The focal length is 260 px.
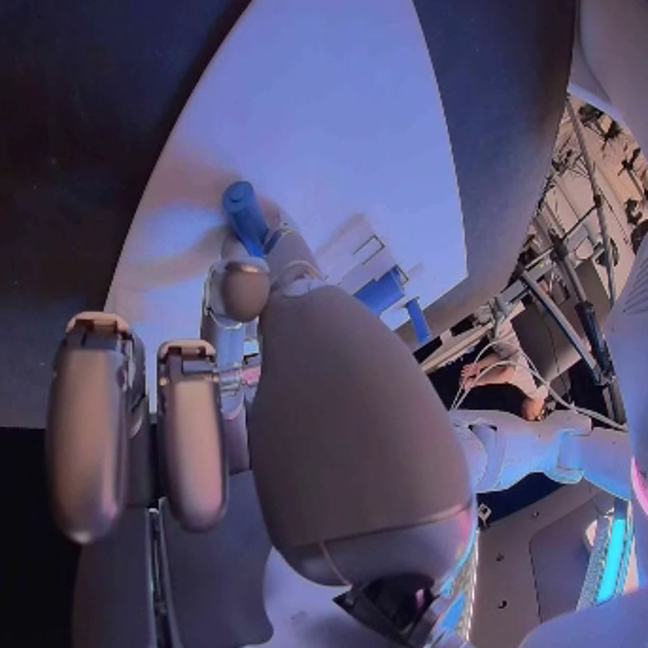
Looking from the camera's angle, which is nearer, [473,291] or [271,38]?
[271,38]

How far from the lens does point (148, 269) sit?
106 mm

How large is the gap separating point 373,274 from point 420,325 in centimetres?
12.9

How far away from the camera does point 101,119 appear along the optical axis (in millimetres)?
52

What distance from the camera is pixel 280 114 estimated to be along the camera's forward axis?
8.2 cm

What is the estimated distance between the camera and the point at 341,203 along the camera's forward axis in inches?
5.25

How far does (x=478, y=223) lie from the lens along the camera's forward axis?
235 mm

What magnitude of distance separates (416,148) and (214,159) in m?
0.105

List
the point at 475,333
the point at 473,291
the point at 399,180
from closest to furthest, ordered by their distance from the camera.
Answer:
the point at 399,180 < the point at 473,291 < the point at 475,333

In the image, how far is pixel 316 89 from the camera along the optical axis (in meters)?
0.080

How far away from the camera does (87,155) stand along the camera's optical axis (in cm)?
5.6

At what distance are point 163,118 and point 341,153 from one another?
3.02 inches

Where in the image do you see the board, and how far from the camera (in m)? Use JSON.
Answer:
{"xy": [341, 91], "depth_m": 0.084}

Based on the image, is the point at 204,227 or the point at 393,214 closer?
the point at 204,227

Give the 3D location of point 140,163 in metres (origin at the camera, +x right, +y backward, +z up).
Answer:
(-0.067, -0.071, 0.049)

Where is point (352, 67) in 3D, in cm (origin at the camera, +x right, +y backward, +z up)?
(1.3, -7.8, 7.7)

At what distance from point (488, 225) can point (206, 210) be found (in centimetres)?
28.6

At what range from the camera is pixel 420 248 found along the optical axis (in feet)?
0.703
